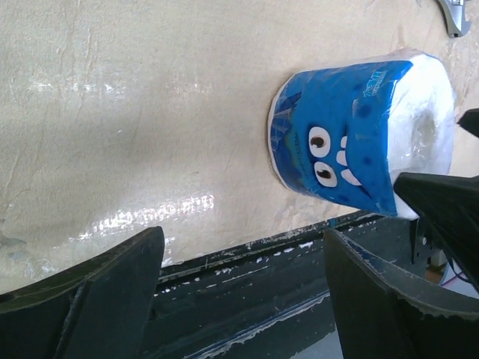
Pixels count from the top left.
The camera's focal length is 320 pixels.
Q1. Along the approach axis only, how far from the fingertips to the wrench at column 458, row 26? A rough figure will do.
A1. 35 centimeters forward.

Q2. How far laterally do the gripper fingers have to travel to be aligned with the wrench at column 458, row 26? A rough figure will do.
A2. Roughly 27 centimeters to the right for the wrench at column 458, row 26.

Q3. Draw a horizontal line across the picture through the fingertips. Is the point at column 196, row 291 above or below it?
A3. The point at column 196, row 291 appears below the fingertips in the picture.

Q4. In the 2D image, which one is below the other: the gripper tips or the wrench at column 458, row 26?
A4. The gripper tips appear below the wrench at column 458, row 26 in the 2D image.

